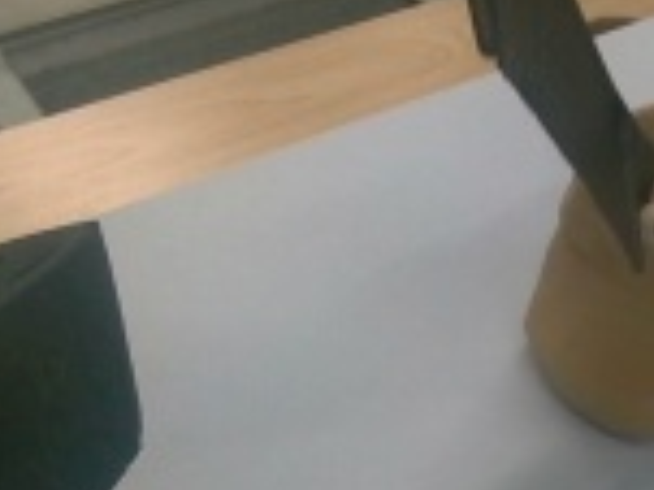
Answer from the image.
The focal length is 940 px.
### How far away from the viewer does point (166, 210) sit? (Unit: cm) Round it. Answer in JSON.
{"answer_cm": 37}

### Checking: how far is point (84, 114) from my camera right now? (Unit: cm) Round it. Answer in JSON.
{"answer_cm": 46}

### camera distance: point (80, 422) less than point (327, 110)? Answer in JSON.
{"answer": true}

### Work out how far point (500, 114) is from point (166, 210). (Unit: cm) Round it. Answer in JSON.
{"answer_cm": 15}

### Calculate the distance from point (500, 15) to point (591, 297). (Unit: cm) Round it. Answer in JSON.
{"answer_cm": 14}

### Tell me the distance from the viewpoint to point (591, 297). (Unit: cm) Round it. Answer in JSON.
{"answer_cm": 26}

